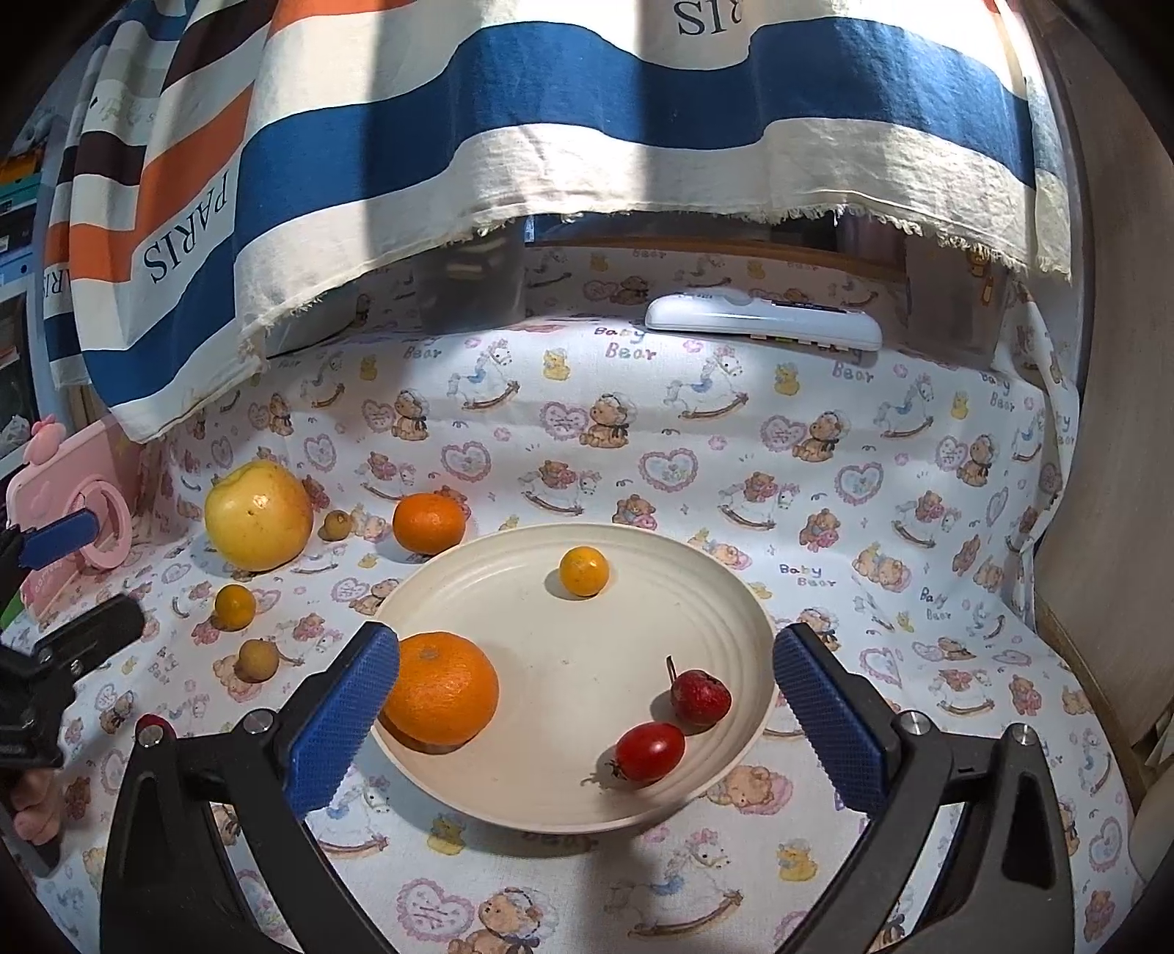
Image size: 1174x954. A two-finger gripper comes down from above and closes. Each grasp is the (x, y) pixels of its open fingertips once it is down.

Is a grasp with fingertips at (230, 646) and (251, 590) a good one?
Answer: Yes

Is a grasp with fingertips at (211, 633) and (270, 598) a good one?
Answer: Yes

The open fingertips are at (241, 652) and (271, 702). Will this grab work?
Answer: Yes

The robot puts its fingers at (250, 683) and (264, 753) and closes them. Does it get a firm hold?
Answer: No

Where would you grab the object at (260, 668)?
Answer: [[222, 677], [307, 663]]

